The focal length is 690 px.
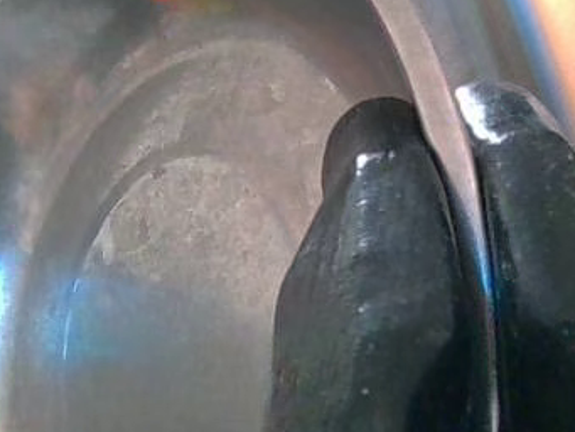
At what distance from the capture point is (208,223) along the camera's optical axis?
152mm

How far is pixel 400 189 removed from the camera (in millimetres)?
65

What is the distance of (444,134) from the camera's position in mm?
71

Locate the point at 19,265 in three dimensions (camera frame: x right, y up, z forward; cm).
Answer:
(-7.4, -1.3, 20.0)

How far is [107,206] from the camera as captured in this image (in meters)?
0.184

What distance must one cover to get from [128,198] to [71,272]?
29mm

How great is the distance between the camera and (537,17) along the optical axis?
25.6 cm

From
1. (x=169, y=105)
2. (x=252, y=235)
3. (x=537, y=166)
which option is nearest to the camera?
(x=537, y=166)

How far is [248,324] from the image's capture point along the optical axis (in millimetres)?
137

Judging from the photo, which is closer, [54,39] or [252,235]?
[252,235]

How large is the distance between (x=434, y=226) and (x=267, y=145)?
0.082 m

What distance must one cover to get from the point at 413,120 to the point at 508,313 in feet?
0.086

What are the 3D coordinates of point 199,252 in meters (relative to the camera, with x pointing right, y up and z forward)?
(-0.019, -0.007, 0.153)

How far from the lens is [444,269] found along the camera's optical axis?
0.197 feet

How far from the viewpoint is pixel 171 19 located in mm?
165

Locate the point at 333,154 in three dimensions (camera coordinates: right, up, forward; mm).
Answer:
(5, 7, 79)

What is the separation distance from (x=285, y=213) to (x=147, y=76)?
0.212 feet

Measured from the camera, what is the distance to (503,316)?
61 millimetres

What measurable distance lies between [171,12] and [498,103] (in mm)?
107

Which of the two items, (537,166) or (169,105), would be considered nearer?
(537,166)

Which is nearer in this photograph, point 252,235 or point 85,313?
point 252,235

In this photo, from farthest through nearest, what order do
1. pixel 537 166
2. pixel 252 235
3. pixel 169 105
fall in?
pixel 169 105, pixel 252 235, pixel 537 166

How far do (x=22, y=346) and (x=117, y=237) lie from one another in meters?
0.043
